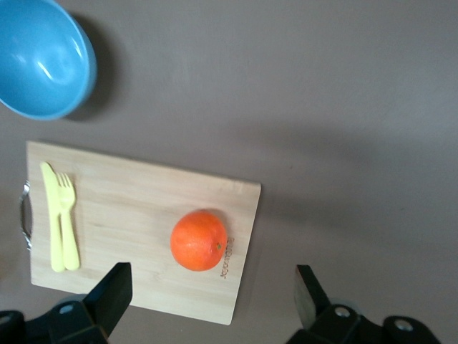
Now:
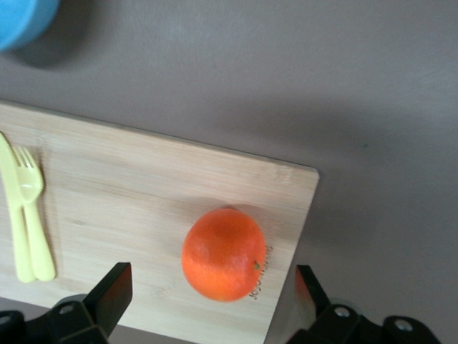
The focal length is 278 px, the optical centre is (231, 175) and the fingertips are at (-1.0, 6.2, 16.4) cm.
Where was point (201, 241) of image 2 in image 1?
[182, 230]
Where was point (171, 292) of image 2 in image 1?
[164, 275]
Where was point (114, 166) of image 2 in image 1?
[125, 185]
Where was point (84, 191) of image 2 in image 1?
[103, 203]
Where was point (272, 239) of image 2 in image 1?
[233, 232]
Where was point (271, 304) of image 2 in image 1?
[236, 282]
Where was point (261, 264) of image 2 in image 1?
[223, 247]
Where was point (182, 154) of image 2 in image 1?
[171, 175]
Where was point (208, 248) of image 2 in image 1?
[187, 234]
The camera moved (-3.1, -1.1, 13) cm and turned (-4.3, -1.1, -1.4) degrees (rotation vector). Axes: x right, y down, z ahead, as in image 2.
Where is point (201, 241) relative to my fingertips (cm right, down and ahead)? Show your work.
Match in image 1: (182, 230)
Lens distortion: small
Without the rotation = (182, 230) rotated by (4.3, 1.1, 1.4) degrees = (187, 207)
Disparity in y = 207 − 241 = -34 px
Pixels from centre = 207 − 175 = 32 px
Depth = (focal length × move down − pixels from centre × move ahead) ÷ disparity = (278 × (-1.1) − 32 × 13) ÷ (-34) = (-305.8 − 416) ÷ (-34) = -721.8 ÷ (-34) = 21.2 cm
Right of the camera = (x − centre x) × depth ÷ focal length = (201 − 231) × 21.2 ÷ 278 = -2.3 cm
Down from the camera = (y − centre y) × depth ÷ focal length = (241 − 175) × 21.2 ÷ 278 = 5.0 cm
From the fingertips = (right, down, depth) − fingertips = (-2.3, 5.0, 21.2) − (-1.0, 6.2, 16.4) = (-1.3, -1.2, 4.8) cm
Between the fingers? no
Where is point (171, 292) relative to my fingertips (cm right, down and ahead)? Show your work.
Match in image 1: (164, 275)
Lens distortion: small
Without the rotation = (164, 275) rotated by (4.3, 1.1, 1.4) degrees = (169, 250)
Disparity in y = 250 − 292 = -42 px
Pixels from centre = 250 − 175 = 75 px
Depth = (focal length × move down − pixels from centre × move ahead) ÷ disparity = (278 × (-1.1) − 75 × 13) ÷ (-42) = (-305.8 − 975) ÷ (-42) = -1280.8 ÷ (-42) = 30.5 cm
Right of the camera = (x − centre x) × depth ÷ focal length = (171 − 231) × 30.5 ÷ 278 = -6.6 cm
Down from the camera = (y − centre y) × depth ÷ focal length = (292 − 175) × 30.5 ÷ 278 = 12.8 cm
From the fingertips = (right, down, depth) − fingertips = (-6.6, 12.8, 30.5) − (-1.0, 6.2, 16.4) = (-5.6, 6.6, 14.1) cm
Between the fingers? no
